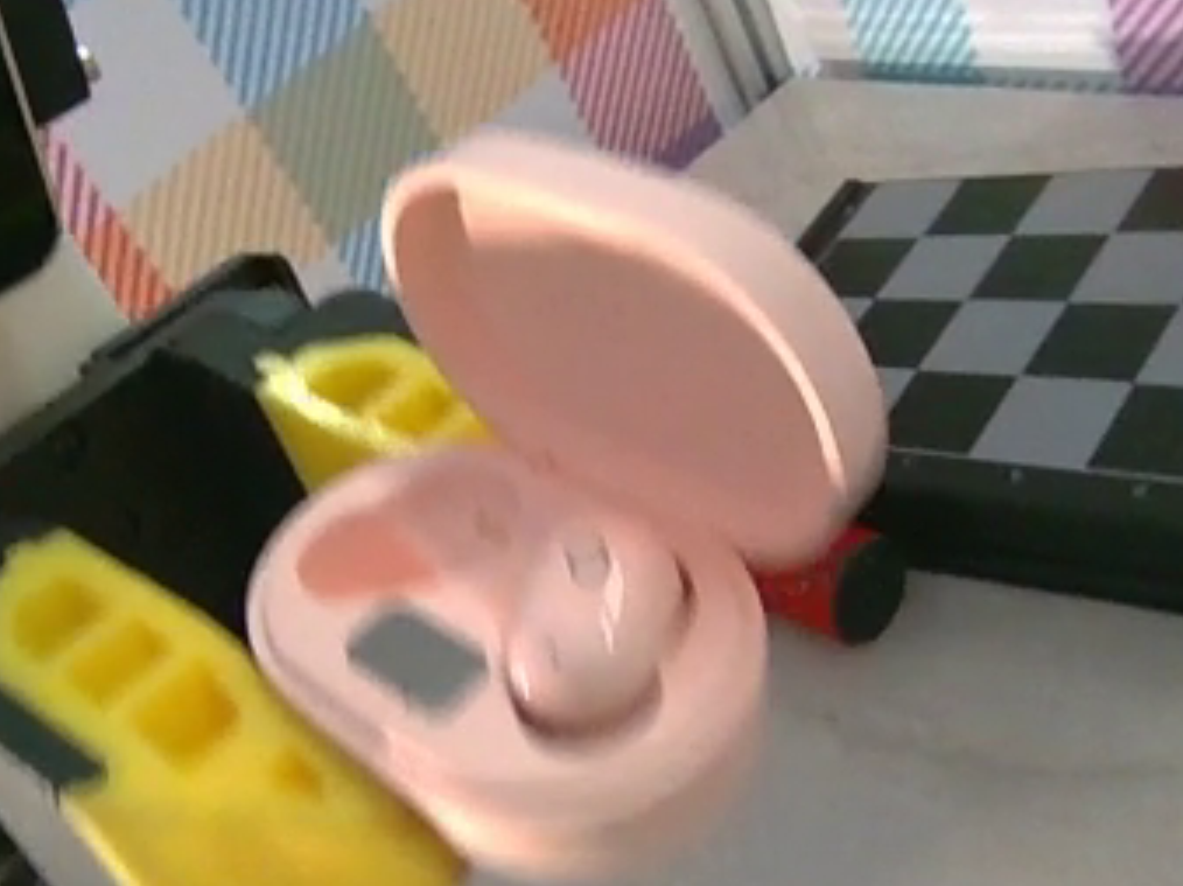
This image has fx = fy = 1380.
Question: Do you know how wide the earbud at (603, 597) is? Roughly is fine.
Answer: approximately 15 mm

